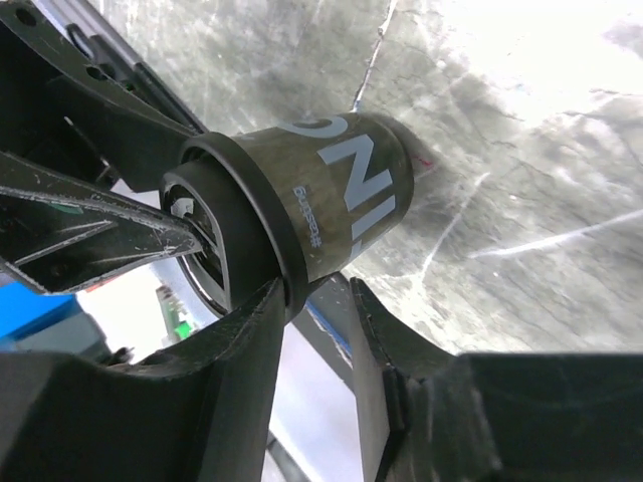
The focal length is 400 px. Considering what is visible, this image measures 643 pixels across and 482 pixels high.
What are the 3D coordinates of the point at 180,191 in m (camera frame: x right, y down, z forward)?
(-0.061, -0.020, 0.162)

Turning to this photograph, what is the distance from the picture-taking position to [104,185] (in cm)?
22.1

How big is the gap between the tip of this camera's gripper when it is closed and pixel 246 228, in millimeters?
34

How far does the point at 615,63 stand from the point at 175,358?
0.15 metres

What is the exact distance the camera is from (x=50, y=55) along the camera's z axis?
175mm

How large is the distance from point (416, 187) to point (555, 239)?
71 mm

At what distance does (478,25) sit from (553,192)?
0.234 feet

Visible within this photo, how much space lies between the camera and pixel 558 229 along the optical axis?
6.47 inches

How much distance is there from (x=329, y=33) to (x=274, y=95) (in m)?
0.07

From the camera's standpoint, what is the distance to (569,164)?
0.489 feet

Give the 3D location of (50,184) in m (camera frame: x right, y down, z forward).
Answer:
(-0.108, -0.021, 0.152)

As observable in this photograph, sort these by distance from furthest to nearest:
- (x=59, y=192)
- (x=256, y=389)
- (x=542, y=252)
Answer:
1. (x=542, y=252)
2. (x=59, y=192)
3. (x=256, y=389)

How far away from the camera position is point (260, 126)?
0.29 meters

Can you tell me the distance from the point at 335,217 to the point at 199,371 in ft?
0.36

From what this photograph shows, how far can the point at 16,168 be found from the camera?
14.9 cm

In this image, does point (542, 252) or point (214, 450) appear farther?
point (542, 252)

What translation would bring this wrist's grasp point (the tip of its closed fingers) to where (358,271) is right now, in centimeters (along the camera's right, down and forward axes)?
(2.7, 0.5, 13.8)

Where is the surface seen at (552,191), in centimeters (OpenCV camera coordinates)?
(9.0, -1.9, 15.9)

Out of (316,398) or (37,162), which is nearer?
(37,162)

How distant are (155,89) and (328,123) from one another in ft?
0.90

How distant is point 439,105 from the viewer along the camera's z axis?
177 millimetres

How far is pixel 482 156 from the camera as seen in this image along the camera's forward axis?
0.17 metres

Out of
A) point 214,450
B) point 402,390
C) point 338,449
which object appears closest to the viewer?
point 402,390

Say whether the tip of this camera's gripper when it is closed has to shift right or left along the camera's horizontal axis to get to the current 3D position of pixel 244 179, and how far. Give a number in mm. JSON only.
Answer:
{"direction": "left", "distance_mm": 26}

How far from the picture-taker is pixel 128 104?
0.615 feet

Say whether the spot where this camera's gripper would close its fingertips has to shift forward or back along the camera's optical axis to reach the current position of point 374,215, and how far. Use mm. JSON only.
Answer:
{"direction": "forward", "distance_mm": 35}

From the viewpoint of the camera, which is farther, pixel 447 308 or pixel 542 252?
pixel 447 308
